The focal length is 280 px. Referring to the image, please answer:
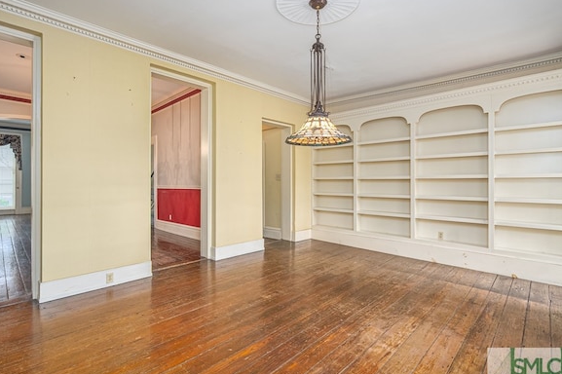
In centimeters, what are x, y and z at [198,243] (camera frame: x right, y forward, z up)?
(-161, 536, -108)

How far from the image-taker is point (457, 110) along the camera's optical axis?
4.32m

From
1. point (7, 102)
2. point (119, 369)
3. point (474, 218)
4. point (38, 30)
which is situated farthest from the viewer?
point (7, 102)

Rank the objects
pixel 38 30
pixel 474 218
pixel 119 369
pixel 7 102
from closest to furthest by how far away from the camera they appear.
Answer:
pixel 119 369
pixel 38 30
pixel 474 218
pixel 7 102

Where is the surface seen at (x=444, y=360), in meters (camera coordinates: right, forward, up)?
(1.11, 1.93, -1.18)

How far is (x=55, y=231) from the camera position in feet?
9.15

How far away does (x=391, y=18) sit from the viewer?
112 inches

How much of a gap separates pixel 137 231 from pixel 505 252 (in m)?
4.76

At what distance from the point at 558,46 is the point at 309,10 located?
10.5 feet

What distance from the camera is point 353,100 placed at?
5605 mm

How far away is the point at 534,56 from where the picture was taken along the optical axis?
12.1 ft

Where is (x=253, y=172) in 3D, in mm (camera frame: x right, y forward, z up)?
(-480, 4827, 249)

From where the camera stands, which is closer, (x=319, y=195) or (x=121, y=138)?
(x=121, y=138)

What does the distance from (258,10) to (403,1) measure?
1355 millimetres

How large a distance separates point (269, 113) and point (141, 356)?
163 inches

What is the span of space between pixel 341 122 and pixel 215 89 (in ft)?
8.26

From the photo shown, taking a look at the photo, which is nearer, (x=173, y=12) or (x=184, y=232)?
(x=173, y=12)

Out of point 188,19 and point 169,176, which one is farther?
point 169,176

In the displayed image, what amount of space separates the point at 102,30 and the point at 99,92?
67 centimetres

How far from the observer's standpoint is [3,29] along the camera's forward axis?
8.41 feet

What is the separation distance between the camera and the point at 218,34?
3.13m

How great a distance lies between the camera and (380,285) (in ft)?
10.9

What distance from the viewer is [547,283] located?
11.2 ft
